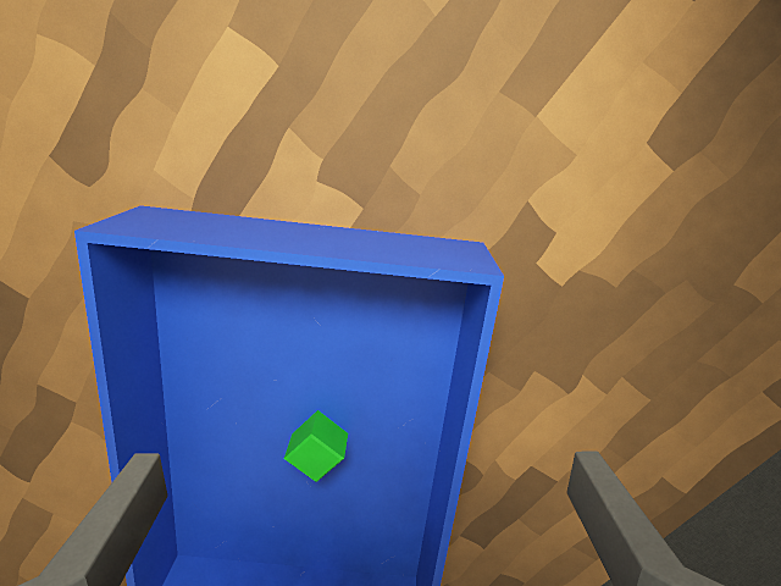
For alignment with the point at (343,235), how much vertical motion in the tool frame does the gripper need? 9 millimeters up.
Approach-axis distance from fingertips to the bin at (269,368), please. 201 millimeters.
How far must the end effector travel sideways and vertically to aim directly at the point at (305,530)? 58 millimeters to the left; 240 millimeters down.
